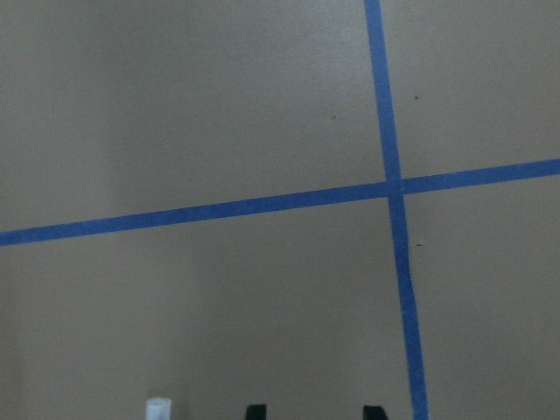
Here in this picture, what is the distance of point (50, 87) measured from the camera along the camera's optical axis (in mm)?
284

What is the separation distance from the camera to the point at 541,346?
0.833ft

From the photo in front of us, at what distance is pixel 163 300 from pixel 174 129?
116mm

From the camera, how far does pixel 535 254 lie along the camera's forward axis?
0.256m

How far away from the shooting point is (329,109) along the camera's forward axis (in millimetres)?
269

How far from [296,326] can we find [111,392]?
0.436 ft

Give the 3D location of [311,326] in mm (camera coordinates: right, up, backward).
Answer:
(20, -78, -264)

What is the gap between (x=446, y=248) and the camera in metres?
0.260

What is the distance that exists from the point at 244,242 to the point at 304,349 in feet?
0.263

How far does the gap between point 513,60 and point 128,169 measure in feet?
0.871

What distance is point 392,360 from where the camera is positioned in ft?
0.853

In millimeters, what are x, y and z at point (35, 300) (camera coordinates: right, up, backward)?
(-169, -64, -279)

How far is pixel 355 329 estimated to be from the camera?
0.861ft

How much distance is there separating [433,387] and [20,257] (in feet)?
0.955

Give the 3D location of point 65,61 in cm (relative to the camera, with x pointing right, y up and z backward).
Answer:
(-15.2, 10.4, -28.4)

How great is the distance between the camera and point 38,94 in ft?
0.935

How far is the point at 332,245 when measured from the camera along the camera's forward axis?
265 millimetres

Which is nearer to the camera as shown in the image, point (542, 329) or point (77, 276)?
point (542, 329)

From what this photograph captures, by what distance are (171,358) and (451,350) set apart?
0.600ft
